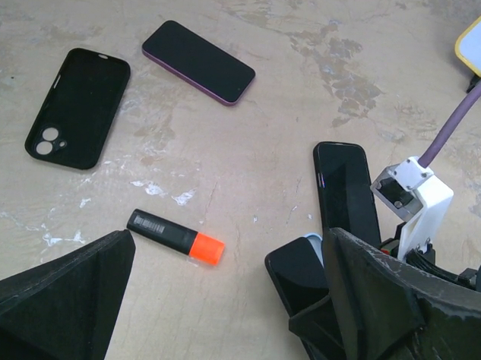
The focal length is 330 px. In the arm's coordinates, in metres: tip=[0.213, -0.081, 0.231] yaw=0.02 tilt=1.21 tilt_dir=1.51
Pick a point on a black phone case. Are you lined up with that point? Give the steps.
Black phone case: at (80, 103)
Going straight down, the gripper lands at: (193, 277)
Gap right in the image: about -0.144 m
Gap up in the image: about 0.190 m
Image right, in the arm's axes = (cos(yaw), sin(yaw)) = (cos(0.02), sin(0.02)) = (1.000, 0.020)
Image up, in the arm's axes = (-sin(yaw), cos(yaw)) = (-0.020, 1.000)
Move = gap right * image right + gap up * image up = -0.144 * (1.000, 0.020) + 0.190 * (-0.020, 1.000) = (-0.148, 0.187) m
Target = tip + move = (0.213, -0.081) + (-0.148, 0.187) = (0.065, 0.106) m
Length of the move = sqrt((-0.148)^2 + 0.187^2) = 0.238 m
Lined up (within 0.02 m)? 0.238 >= 0.02, so no
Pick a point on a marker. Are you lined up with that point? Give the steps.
Marker: at (181, 238)
Going straight down, the gripper lands at: (193, 277)
Gap right in the image: about -0.016 m
Gap up in the image: about 0.037 m
Image right, in the arm's axes = (cos(yaw), sin(yaw)) = (cos(0.02), sin(0.02)) = (1.000, 0.020)
Image up, in the arm's axes = (-sin(yaw), cos(yaw)) = (-0.020, 1.000)
Move = gap right * image right + gap up * image up = -0.016 * (1.000, 0.020) + 0.037 * (-0.020, 1.000) = (-0.017, 0.037) m
Target = tip + move = (0.213, -0.081) + (-0.017, 0.037) = (0.196, -0.044) m
Length of the move = sqrt((-0.017)^2 + 0.037^2) = 0.041 m
Lined up (within 0.02 m)? 0.041 >= 0.02, so no
